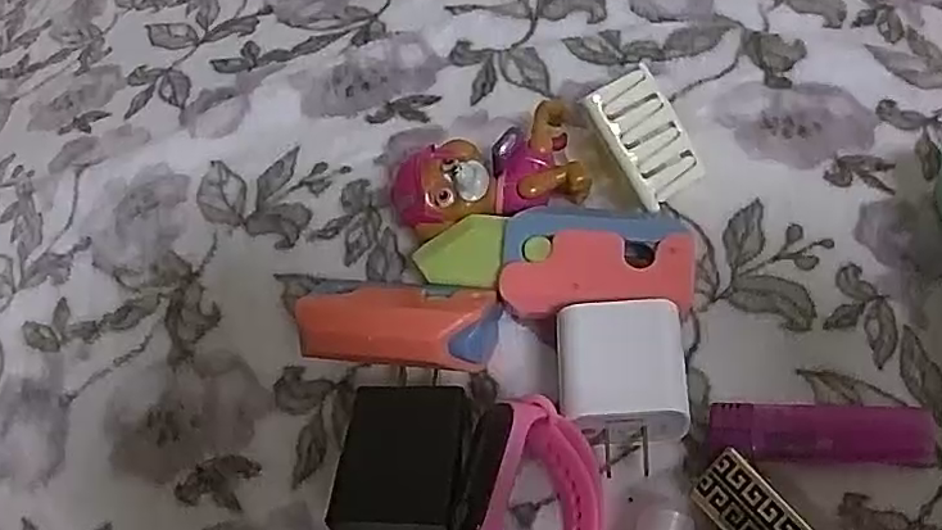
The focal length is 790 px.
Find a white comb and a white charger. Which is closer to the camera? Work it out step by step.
White comb: at (646, 132), depth: about 28.8 cm
White charger: at (623, 359), depth: about 25.4 cm
Depths: 25.4 < 28.8
Answer: white charger
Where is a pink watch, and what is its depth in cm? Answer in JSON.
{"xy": [530, 524], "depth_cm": 25.6}
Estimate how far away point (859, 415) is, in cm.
24.5
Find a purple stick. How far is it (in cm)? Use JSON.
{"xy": [825, 434], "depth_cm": 24.4}
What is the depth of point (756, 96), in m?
0.341
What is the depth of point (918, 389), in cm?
25.5
